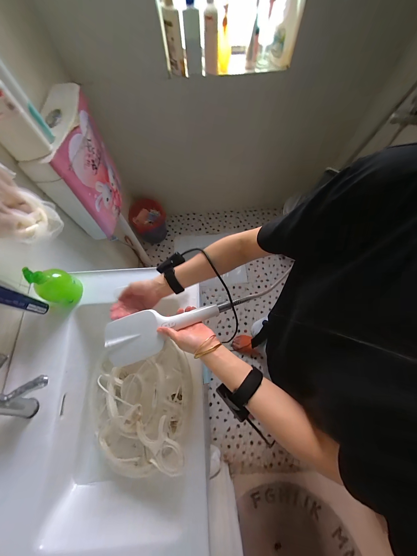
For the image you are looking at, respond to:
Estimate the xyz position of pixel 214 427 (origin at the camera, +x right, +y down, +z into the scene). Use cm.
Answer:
(3.0, 82.6, 117.2)

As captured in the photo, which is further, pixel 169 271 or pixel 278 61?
pixel 278 61

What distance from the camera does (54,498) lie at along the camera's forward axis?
491 mm

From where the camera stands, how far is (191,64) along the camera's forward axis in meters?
0.886

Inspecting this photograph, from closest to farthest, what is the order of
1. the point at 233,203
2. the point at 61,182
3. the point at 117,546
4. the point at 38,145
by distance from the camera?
the point at 117,546 → the point at 38,145 → the point at 61,182 → the point at 233,203

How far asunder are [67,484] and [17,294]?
0.476m

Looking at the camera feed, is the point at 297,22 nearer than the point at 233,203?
Yes

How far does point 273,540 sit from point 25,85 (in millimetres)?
2225

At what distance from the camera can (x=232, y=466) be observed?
3.658 feet

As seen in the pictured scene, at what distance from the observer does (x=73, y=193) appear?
68.6 centimetres

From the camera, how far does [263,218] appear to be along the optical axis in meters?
1.608

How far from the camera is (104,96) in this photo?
3.089ft

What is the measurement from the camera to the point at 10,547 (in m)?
0.419

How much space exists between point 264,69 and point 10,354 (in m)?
1.263

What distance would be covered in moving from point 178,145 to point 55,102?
571 mm

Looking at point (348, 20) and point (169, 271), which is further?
point (348, 20)

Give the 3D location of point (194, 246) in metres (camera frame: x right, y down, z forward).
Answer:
(-0.112, -0.247, 1.645)

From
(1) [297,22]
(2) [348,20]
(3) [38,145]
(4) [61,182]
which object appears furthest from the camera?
(2) [348,20]

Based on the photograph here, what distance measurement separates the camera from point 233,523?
79.6 centimetres

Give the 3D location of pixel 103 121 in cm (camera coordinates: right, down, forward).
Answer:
(-48.9, -72.8, 99.1)

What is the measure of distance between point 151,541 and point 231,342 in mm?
926

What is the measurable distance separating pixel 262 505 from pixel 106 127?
200.2 centimetres

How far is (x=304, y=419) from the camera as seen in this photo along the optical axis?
0.320 metres
